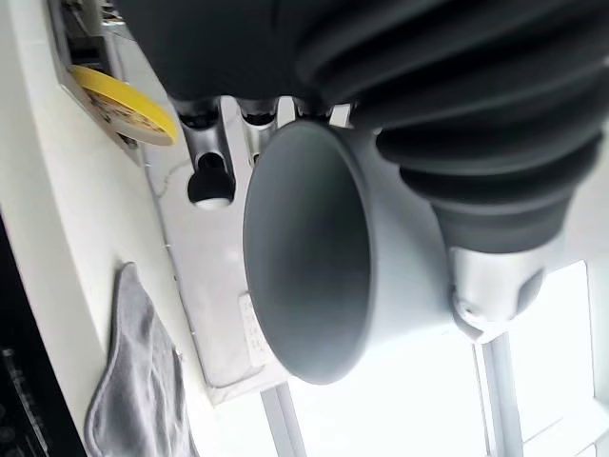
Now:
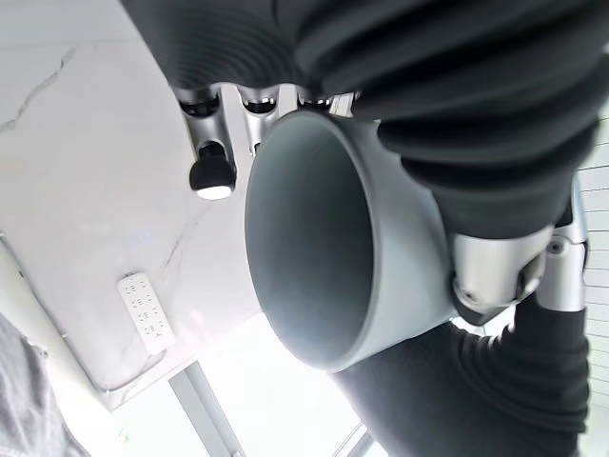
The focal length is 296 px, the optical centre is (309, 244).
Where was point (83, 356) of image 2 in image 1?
[203, 354]
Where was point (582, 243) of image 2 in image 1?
out of view
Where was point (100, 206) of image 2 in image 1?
[239, 230]
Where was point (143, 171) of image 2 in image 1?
hidden
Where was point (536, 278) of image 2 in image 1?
on the gripper
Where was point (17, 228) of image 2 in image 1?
[179, 242]
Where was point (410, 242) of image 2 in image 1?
moved
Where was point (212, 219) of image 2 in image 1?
hidden
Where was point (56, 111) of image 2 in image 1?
hidden
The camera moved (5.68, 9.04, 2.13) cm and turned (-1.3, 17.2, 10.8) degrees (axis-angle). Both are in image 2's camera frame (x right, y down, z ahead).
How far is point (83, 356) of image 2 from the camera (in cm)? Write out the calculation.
Match in image 1: (203, 354)
Lens distortion: small
Corrected for the turn = (203, 354) rotated by (1.3, -17.2, -10.8) degrees = (117, 393)
Parallax in y = 393 - 356 = 37 px
Pixels from centre = 393 - 244 = 149 px
Depth = (focal length × move down - pixels from centre × move ahead) / parallax = (296 × 9.04 - 149 × 2.13) / 37 = (2675.84 - 317.37) / 37 = 2358.47 / 37 = 63.7 cm
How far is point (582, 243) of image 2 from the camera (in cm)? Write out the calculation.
Match in image 1: out of view, so can't triangulate
Estimated depth ≈ 12.8 cm
